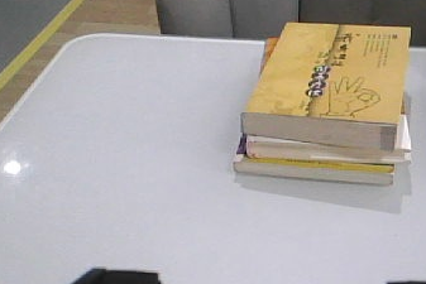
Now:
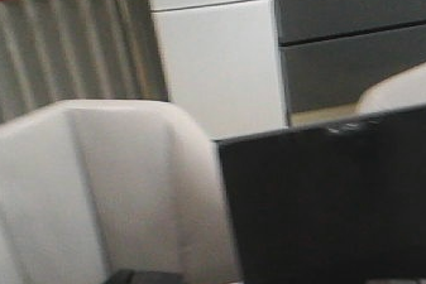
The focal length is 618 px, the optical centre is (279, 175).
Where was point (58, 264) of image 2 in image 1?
[260, 6]
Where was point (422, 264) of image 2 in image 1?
out of view
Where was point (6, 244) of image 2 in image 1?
out of view
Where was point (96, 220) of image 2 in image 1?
out of view
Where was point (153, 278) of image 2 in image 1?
on the gripper
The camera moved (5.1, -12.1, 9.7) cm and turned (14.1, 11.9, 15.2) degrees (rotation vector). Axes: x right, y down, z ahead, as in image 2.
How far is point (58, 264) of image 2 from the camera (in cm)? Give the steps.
In image 1: (260, 6)
Lens distortion: small
Corrected for the turn = (260, 6) rotated by (-14.1, -11.9, -15.2) degrees = (108, 186)
Shift in y = 186 - 264 = -78 px
Pixels from centre = 186 - 175 = 11 px
Depth = (focal length * move down - pixels from centre * move ahead) / shift = (618 * (-12.1) - 11 * 9.7) / (-78) = (-7477.8 - 106.7) / (-78) = -7584.5 / (-78) = 97.2 cm
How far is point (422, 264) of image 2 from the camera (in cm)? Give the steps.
In image 1: out of view, so can't triangulate
Depth by eye ≈ 71.3 cm
